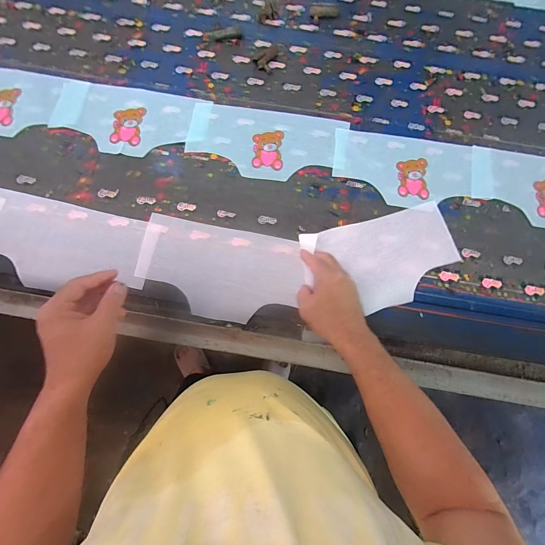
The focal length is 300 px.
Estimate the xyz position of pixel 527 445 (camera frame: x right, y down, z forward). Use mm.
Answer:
(1190, 807, 1392)

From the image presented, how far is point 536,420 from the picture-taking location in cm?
140.3

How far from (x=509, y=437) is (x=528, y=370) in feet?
4.047

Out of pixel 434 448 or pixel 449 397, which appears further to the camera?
pixel 449 397

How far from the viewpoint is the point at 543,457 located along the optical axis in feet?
4.585

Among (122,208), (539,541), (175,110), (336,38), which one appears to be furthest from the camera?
(539,541)

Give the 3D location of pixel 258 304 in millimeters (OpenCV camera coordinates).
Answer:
(-25, 57, 525)

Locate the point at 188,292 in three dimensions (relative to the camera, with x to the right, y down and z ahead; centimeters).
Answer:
(-15.0, 3.5, 52.9)

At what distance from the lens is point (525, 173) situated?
0.595m

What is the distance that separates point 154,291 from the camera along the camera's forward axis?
1.757 ft

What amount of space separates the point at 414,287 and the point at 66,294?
1.728ft

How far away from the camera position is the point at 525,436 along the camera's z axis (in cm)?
139.8

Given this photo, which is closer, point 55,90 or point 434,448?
point 434,448

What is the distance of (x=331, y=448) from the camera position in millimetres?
321

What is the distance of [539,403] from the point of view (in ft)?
1.651

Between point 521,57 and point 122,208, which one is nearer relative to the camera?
point 122,208

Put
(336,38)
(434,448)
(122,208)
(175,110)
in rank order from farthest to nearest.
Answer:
1. (336,38)
2. (175,110)
3. (122,208)
4. (434,448)

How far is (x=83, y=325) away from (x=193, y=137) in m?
0.415

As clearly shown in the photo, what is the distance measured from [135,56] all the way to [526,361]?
3.248ft

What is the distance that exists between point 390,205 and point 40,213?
25.40 inches

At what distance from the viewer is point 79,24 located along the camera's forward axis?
66.2 cm

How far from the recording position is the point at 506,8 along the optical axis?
0.703m

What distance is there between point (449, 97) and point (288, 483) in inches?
30.09
